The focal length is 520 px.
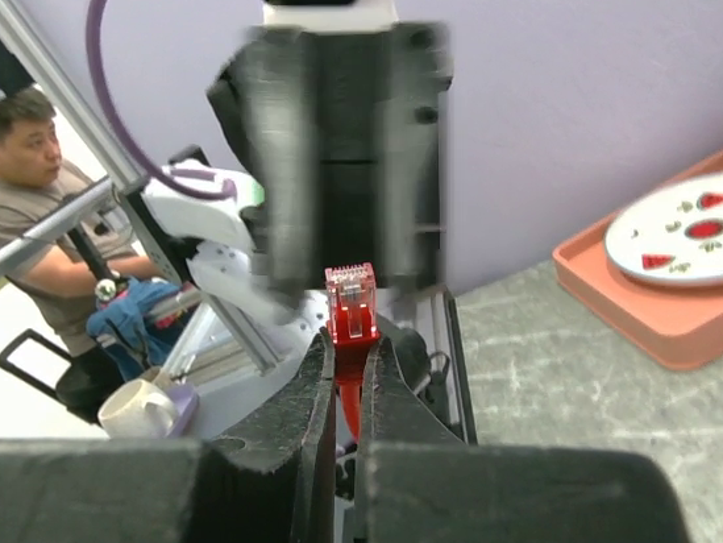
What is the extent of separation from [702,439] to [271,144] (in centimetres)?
40.3

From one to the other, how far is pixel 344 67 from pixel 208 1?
1.567 feet

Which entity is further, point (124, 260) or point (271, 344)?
point (124, 260)

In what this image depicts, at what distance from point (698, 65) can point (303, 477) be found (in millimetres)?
735

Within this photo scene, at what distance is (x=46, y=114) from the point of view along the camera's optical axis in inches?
50.79

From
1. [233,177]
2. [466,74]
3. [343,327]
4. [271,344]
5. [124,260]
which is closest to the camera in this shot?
[343,327]

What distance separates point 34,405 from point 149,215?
1626 mm

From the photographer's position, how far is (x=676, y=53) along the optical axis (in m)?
0.603

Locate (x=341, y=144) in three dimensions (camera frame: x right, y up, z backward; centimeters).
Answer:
(-0.8, 5.0, -20.4)

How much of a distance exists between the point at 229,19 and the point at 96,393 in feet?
4.211

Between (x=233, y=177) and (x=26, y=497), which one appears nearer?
(x=26, y=497)

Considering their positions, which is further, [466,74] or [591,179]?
[591,179]

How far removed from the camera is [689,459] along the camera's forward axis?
38.3cm

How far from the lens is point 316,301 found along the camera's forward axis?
47.4cm

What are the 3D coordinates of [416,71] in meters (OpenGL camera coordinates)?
(0.021, 0.074, -0.193)

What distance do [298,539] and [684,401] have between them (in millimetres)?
467

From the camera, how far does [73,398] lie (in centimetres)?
152.9

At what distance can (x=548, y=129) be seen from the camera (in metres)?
0.653

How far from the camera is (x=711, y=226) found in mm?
549

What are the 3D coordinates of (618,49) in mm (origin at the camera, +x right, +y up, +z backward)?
(303, 261, -605)

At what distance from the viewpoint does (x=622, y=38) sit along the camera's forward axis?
599 mm

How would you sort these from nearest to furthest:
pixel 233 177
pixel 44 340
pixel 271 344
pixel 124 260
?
1. pixel 233 177
2. pixel 271 344
3. pixel 124 260
4. pixel 44 340

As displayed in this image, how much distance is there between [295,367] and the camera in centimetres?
77.9
